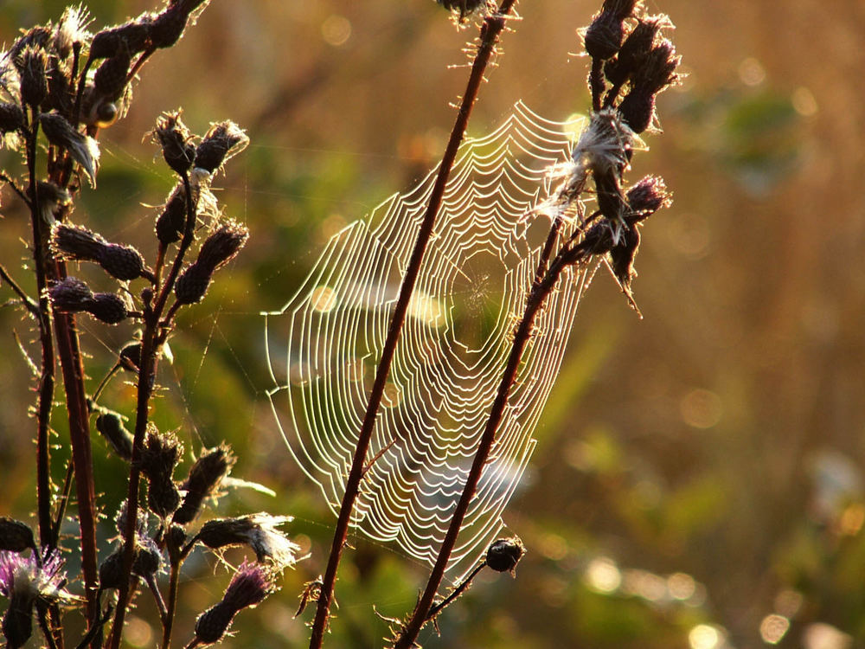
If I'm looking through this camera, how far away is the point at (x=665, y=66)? Estimated at 12.1in.
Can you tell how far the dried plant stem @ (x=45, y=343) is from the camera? Roughly 12.7in from the viewpoint.
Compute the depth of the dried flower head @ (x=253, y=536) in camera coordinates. Maybe 12.6in.
